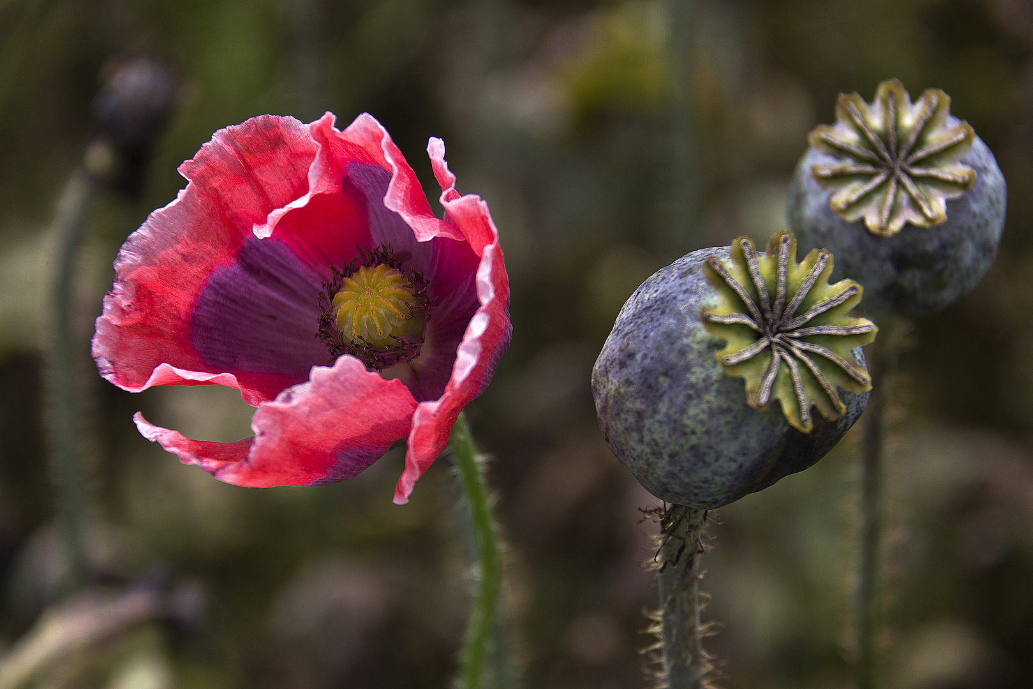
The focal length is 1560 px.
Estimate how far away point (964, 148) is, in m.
0.262
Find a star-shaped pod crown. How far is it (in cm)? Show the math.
Pixel: (787, 328)
Endpoints: (737, 238), (839, 415)
Size in pixels = √((839 − 737)² + (415 − 238)²) = 204 px
Physical size ≈ 2.9 cm
Distance from the camera = focal length × physical size / size in pixels = 1560 × 2.9 / 204 = 22.2 cm
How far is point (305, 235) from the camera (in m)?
0.283
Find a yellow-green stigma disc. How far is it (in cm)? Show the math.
Pixel: (376, 307)
Endpoints: (334, 296), (422, 320)
Size in pixels = √((422 − 334)² + (320 − 296)²) = 91 px
Physical size ≈ 1.6 cm
Distance from the camera = focal length × physical size / size in pixels = 1560 × 1.6 / 91 = 27.4 cm
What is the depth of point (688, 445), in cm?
21.8
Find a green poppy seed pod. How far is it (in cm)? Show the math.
Pixel: (714, 360)
Endpoints: (617, 455), (854, 282)
Size in pixels = √((854 − 617)² + (455 − 282)²) = 293 px
Physical size ≈ 4.1 cm
Distance from the camera = focal length × physical size / size in pixels = 1560 × 4.1 / 293 = 21.8 cm
